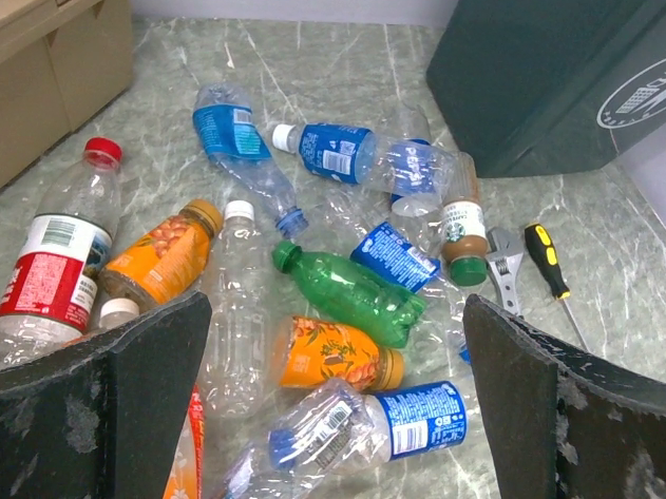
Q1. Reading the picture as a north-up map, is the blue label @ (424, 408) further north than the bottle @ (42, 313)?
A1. no

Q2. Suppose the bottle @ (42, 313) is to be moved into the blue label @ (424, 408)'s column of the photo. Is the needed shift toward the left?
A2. no

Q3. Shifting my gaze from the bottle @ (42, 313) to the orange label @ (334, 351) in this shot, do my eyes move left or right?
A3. right

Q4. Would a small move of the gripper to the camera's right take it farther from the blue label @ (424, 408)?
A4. no

